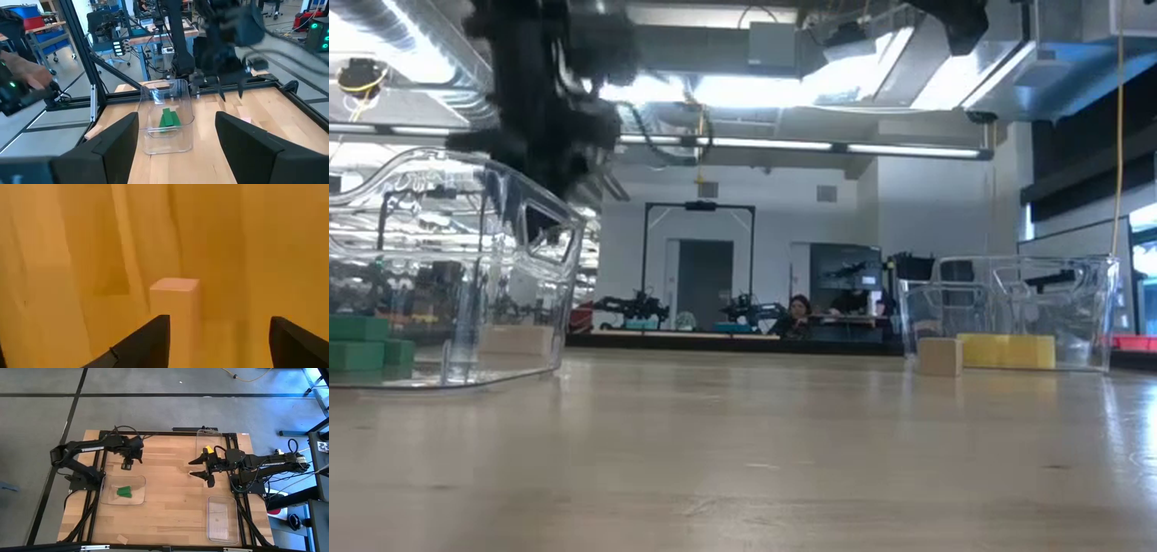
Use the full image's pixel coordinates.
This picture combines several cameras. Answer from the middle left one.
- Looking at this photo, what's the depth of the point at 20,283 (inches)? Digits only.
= 10.6
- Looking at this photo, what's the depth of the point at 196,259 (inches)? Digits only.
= 8.3
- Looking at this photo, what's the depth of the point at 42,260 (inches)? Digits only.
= 10.1
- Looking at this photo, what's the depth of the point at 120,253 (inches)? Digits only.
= 9.1
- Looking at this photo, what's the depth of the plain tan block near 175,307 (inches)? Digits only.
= 7.4
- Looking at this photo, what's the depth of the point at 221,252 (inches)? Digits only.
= 8.0
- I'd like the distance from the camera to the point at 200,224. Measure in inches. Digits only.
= 8.1
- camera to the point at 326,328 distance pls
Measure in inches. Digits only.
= 7.4
